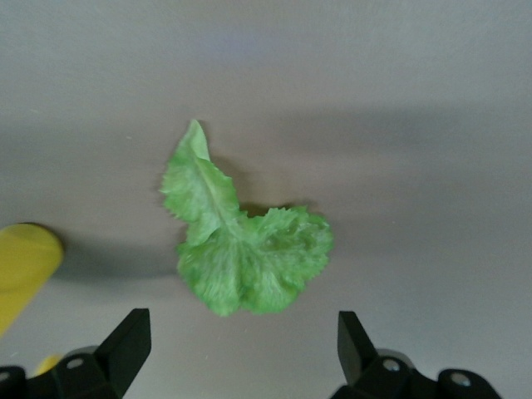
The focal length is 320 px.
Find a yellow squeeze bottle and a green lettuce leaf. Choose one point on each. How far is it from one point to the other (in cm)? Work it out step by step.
Yellow squeeze bottle: pixel (20, 267), depth ≈ 20.7 cm
Green lettuce leaf: pixel (242, 248), depth ≈ 25.3 cm
Difference in the image plane ≈ 14.1 cm
Depth difference = 25.3 − 20.7 = 4.6 cm
Distance = √(difference in the image plane² + depth difference²) = √(14.1² + 4.6²) = 14.8 cm
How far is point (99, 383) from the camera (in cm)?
9.2
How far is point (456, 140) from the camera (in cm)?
24.7
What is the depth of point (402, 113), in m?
0.235
